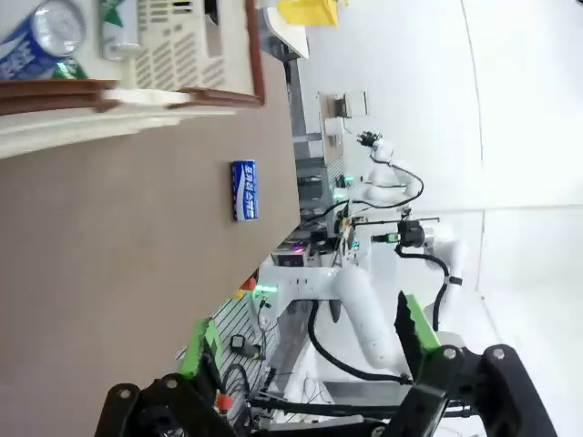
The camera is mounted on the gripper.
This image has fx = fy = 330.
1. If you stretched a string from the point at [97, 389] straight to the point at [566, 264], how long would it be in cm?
approx 510.2 centimetres
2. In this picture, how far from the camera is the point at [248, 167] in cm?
I'd say 70.7 centimetres.
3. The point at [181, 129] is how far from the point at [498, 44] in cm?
Estimated: 395.2 centimetres.
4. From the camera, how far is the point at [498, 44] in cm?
It's about 286.6 centimetres away.
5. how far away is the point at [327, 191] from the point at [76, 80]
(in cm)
Somewhere around 258.7 centimetres.
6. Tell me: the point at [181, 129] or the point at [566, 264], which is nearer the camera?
The nearer one is the point at [181, 129].
